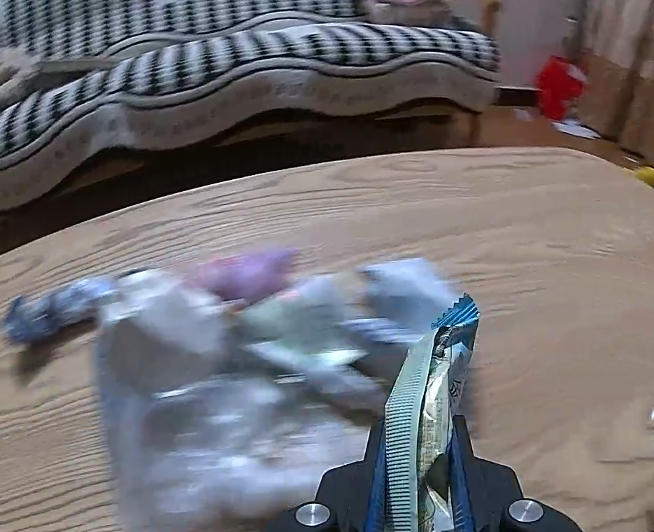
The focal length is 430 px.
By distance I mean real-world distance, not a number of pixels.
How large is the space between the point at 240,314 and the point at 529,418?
0.179 metres

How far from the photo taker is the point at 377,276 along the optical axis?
0.266 meters

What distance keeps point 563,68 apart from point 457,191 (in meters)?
2.094

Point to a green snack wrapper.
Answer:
(427, 431)

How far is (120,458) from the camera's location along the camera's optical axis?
0.174m

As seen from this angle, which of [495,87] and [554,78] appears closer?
[495,87]

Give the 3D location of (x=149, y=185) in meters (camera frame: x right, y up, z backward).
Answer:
(-0.421, 0.194, -0.939)

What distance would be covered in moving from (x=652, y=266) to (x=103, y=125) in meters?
0.983

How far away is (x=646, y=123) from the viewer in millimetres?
1571

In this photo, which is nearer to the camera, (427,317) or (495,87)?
(427,317)

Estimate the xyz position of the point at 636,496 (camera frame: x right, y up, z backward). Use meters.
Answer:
(0.167, -0.125, -0.165)

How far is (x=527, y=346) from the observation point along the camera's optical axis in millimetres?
259

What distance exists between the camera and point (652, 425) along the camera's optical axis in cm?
19.8

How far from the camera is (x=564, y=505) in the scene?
17.0cm

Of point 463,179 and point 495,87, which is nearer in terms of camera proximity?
point 463,179

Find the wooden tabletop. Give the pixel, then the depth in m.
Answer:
[586, 263], 0.326 m

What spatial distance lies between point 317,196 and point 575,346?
26.5cm

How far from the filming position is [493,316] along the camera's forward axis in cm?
28.1

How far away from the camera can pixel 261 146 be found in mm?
998
